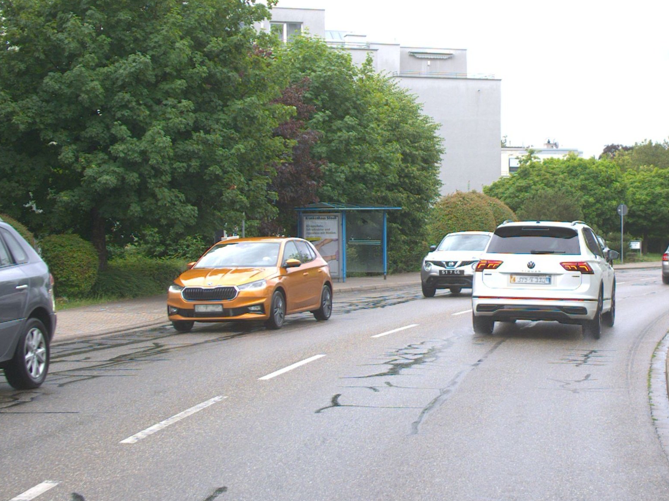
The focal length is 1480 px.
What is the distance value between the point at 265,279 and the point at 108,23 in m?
10.8

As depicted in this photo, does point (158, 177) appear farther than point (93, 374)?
Yes

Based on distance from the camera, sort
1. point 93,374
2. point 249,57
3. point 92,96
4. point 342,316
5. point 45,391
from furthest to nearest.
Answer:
point 249,57
point 92,96
point 342,316
point 93,374
point 45,391

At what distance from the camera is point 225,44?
32326 millimetres

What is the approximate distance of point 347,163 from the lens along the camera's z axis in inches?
1846

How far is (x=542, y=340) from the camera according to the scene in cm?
2064

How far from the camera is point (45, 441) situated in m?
10.4

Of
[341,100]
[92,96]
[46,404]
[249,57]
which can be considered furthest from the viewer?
[341,100]

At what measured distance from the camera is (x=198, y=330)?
2350 centimetres

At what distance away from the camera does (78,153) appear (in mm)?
31032

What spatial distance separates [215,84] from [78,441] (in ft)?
82.9

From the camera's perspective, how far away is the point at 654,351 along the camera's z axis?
63.4ft

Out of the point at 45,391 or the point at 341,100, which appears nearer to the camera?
the point at 45,391

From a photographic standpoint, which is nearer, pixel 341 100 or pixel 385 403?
pixel 385 403

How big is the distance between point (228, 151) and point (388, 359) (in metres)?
16.0

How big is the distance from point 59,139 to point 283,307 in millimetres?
13533

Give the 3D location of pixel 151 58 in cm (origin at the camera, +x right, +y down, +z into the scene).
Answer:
(-386, -401, 3122)

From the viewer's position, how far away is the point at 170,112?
32112mm

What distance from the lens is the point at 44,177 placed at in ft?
106

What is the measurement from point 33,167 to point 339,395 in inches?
788

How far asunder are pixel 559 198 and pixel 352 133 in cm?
2623

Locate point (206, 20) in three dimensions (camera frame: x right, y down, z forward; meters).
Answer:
(-2.83, -5.05, 32.65)

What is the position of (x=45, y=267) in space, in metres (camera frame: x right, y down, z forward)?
(-2.76, 0.17, 14.16)
